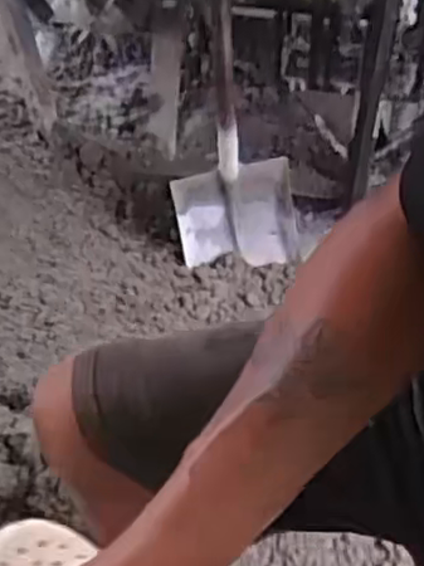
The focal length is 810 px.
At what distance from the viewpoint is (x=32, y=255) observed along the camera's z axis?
1.45 m

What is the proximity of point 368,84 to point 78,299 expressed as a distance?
638 mm

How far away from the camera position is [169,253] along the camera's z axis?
5.209 ft

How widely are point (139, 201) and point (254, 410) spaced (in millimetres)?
1326

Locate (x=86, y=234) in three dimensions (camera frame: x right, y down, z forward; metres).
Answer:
(-0.244, -0.095, 1.565)

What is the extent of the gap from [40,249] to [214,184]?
0.34 metres

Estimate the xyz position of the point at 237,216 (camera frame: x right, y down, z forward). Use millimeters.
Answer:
(49, -130, 1573)

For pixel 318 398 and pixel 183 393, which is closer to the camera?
pixel 318 398

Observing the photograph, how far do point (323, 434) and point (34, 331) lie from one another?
0.89 m

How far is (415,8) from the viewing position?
4.081 ft

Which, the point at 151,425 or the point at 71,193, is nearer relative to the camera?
the point at 151,425

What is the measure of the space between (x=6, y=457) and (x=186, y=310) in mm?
542

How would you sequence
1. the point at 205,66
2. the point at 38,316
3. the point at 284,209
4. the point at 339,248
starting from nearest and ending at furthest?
1. the point at 339,248
2. the point at 38,316
3. the point at 284,209
4. the point at 205,66

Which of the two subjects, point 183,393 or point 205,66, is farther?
point 205,66

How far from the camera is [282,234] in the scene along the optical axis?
5.348 feet

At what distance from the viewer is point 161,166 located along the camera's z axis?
5.720ft

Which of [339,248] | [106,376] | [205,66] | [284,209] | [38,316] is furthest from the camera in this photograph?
[205,66]

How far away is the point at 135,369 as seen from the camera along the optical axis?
1.792ft

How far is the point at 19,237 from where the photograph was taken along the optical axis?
1.48 meters

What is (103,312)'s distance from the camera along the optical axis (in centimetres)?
136.6

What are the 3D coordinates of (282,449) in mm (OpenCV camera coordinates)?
(36, 86, 420)

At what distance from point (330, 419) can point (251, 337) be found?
15.6 cm

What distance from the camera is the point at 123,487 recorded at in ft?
1.95
